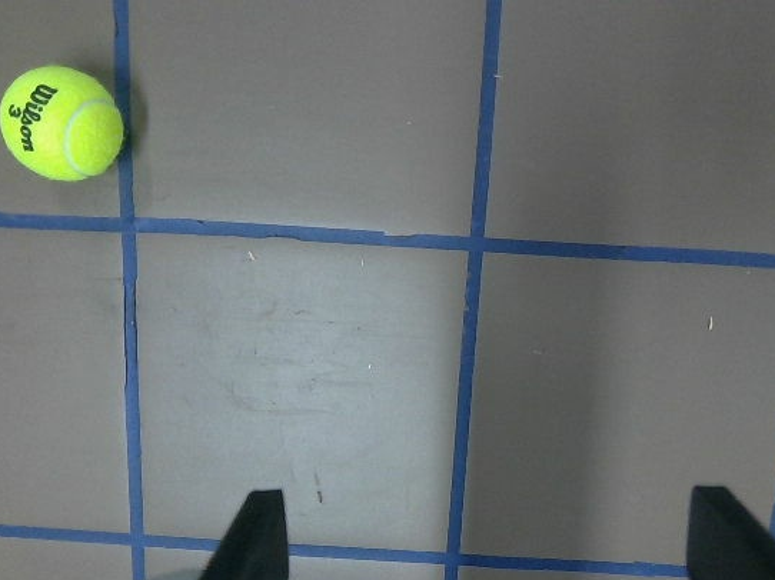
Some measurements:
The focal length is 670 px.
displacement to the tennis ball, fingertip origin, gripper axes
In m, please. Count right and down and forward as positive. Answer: [-0.233, -0.114, +0.247]
